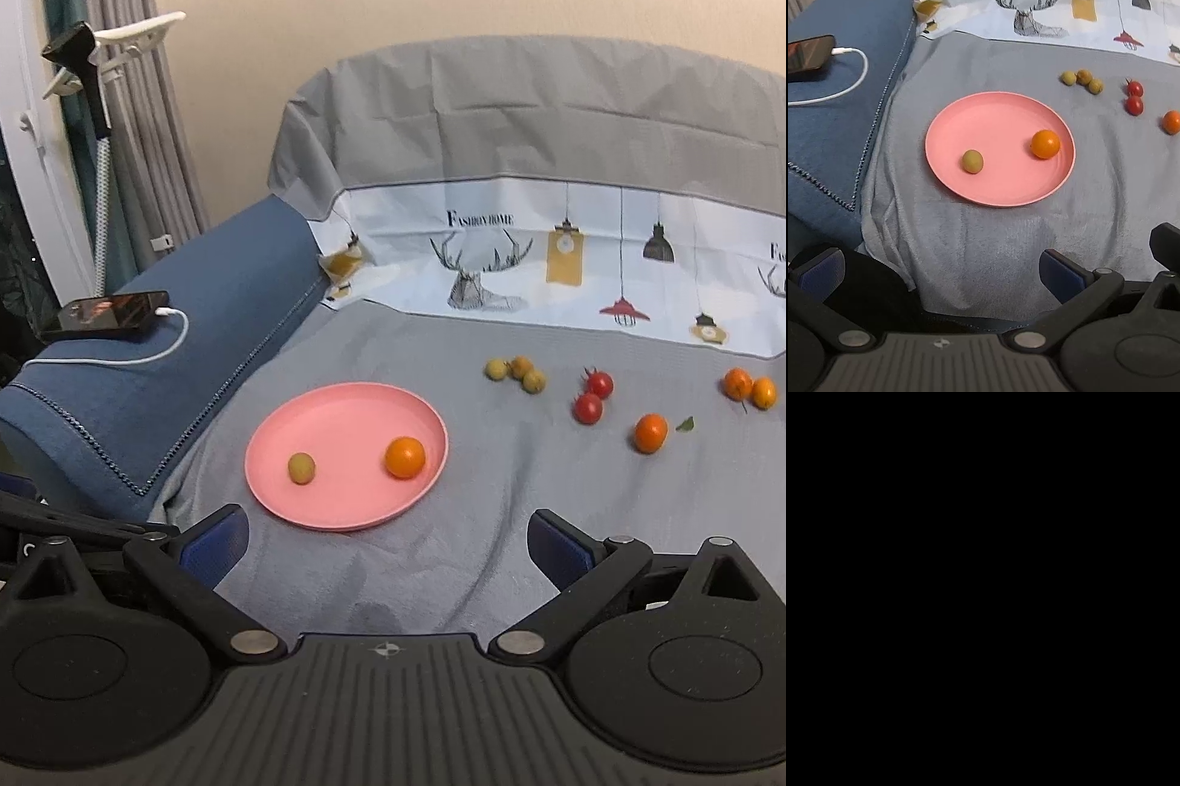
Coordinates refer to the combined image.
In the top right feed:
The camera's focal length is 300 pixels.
the pink plate at <992, 192> width, estimated (m) = 0.20
the pink plate at <992, 192> depth from viewpoint (m) = 0.37
camera range to the blue armrest at <811, 136> (m) = 0.28
